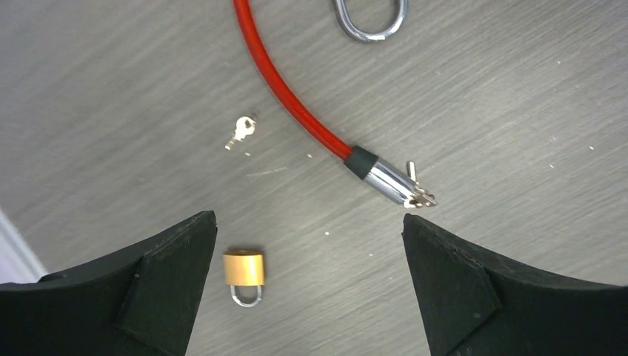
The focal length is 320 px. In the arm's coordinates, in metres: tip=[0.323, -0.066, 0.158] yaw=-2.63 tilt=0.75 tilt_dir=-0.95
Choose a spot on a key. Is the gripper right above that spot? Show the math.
Key: at (245, 124)
Going straight down, the gripper lands at: (324, 179)
Error right in the image ≈ -0.069 m
Error up in the image ≈ 0.049 m
Image right, in the arm's axes = (cos(yaw), sin(yaw)) = (cos(-2.63), sin(-2.63)) = (-0.872, -0.490)
Image up, in the arm's axes = (-sin(yaw), cos(yaw)) = (0.490, -0.872)
Move = error right × image right + error up × image up = -0.069 × (-0.872, -0.490) + 0.049 × (0.490, -0.872) = (0.084, -0.009) m
New position = tip + move = (0.323, -0.066) + (0.084, -0.009) = (0.407, -0.075) m
Length of the move = √(0.084² + (-0.009)²) = 0.084 m
Lined up (within 0.02 m)? 0.084 ≥ 0.02, so no
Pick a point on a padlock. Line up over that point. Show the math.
Padlock: at (243, 259)
Going straight down, the gripper lands at: (324, 179)
Error right in the image ≈ -0.072 m
Error up in the image ≈ -0.074 m
Image right, in the arm's axes = (cos(yaw), sin(yaw)) = (cos(-2.63), sin(-2.63)) = (-0.872, -0.490)
Image up, in the arm's axes = (-sin(yaw), cos(yaw)) = (0.490, -0.872)
Move = error right × image right + error up × image up = -0.072 × (-0.872, -0.490) + (-0.074) × (0.490, -0.872) = (0.027, 0.100) m
New position = tip + move = (0.323, -0.066) + (0.027, 0.100) = (0.350, 0.034) m
Length of the move = √(0.027² + 0.100²) = 0.104 m
Lined up before moving (within 0.02 m)? 0.104 ≥ 0.02, so no
